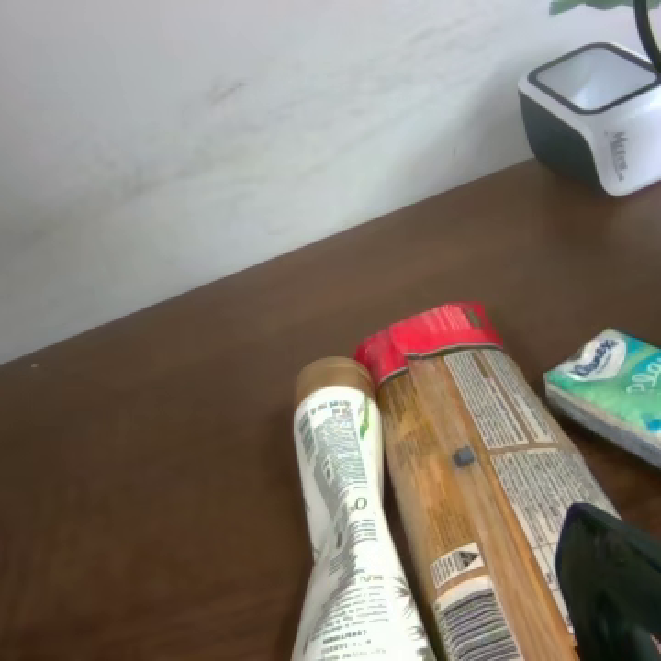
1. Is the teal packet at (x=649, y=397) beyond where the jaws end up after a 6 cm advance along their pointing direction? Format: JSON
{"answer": true}
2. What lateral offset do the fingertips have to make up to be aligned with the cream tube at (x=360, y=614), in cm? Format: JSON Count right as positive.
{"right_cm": 3.3}
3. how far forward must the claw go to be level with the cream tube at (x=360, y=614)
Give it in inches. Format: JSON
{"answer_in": 3.1}
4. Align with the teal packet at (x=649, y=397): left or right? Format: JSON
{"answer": "right"}
